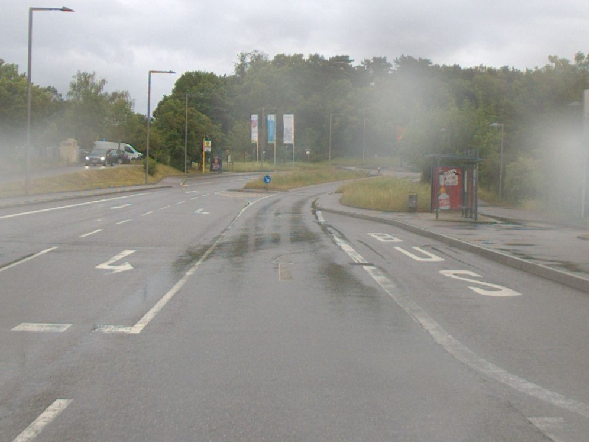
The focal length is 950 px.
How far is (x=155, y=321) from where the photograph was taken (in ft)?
31.2

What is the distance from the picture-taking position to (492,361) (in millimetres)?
7861

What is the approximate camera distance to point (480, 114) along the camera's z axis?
7669cm

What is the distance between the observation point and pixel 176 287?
41.2ft

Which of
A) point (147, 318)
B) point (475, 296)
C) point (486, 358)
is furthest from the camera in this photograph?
point (475, 296)

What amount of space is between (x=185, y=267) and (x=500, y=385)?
8584 mm

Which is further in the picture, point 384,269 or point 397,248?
point 397,248

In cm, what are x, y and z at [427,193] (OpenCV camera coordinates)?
(595, -116, 4246)

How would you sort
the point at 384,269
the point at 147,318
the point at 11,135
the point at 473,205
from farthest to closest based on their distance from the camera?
the point at 11,135, the point at 473,205, the point at 384,269, the point at 147,318

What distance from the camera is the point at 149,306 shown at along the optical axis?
10.5 m

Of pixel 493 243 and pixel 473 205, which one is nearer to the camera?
pixel 493 243

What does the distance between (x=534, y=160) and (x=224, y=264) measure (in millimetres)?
38777

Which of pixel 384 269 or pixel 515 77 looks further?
pixel 515 77

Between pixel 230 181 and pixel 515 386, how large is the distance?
208 feet

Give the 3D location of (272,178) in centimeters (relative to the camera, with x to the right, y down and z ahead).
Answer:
(-179, -324, 7767)

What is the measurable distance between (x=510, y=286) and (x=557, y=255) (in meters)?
3.50

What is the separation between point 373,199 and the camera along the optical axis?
43879 millimetres

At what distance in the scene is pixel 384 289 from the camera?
41.5 feet

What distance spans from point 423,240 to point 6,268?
34.8ft

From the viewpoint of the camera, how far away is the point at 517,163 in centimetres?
5172

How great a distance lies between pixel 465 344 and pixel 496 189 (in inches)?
2007

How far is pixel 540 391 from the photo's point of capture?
668 cm

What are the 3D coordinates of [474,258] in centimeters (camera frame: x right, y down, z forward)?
(324, 64, 1717)
